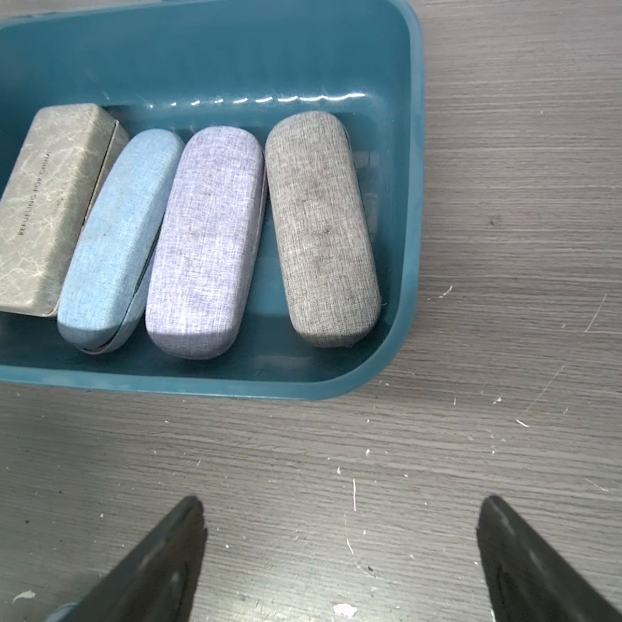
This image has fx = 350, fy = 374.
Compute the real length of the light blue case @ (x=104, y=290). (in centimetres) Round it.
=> 15 cm
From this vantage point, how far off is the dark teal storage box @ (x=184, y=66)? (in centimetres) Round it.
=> 27 cm
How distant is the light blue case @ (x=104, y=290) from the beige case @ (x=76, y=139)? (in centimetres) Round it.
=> 12 cm
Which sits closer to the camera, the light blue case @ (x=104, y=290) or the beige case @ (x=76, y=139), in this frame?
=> the light blue case
